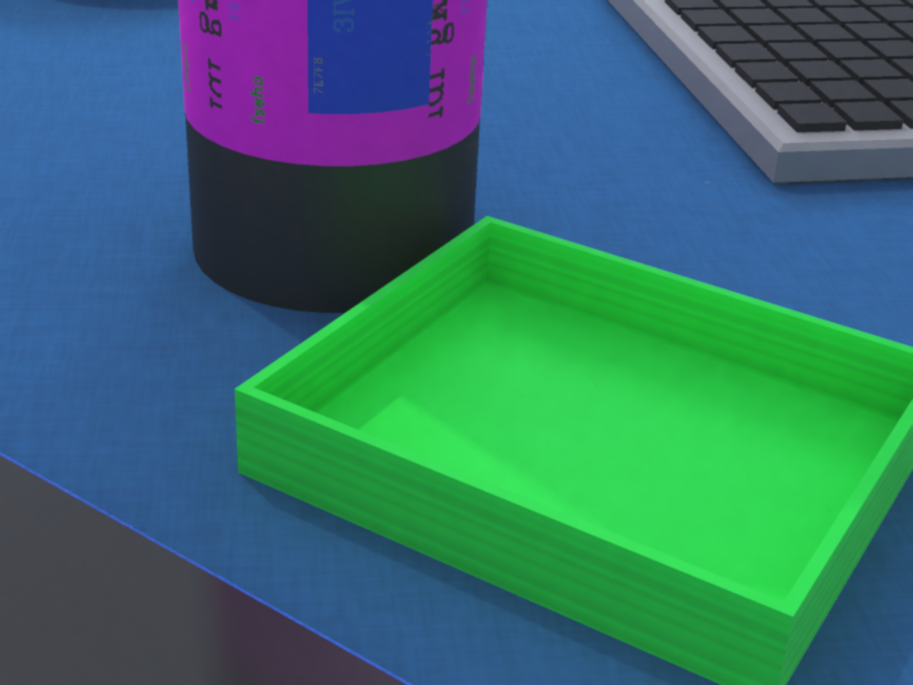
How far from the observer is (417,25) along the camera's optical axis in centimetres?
32.0

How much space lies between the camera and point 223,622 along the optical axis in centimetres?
24.2

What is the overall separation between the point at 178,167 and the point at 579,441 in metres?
0.179

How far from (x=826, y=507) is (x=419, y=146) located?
127 mm

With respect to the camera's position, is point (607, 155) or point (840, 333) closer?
point (840, 333)

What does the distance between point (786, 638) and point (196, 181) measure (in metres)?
0.193

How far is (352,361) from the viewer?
31.4cm

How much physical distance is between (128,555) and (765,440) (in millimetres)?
138

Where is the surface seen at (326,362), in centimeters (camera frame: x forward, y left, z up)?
(30.5, 2.8, -0.4)

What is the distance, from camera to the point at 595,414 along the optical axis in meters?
0.312

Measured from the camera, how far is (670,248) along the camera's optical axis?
0.391 meters

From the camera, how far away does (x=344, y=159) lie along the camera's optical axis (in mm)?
330

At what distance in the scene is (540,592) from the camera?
0.260 metres

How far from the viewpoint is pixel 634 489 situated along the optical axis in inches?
11.37

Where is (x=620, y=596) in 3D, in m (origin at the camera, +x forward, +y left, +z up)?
(0.250, -0.029, -0.045)

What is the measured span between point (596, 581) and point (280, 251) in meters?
0.132

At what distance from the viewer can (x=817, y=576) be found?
240 millimetres

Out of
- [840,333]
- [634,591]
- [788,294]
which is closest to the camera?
[634,591]

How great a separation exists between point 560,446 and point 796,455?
51 millimetres

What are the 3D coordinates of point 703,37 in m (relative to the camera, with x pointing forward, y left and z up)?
(0.503, -0.089, 0.109)

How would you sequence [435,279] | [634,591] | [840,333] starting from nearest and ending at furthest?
[634,591]
[840,333]
[435,279]

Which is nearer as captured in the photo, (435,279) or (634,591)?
(634,591)
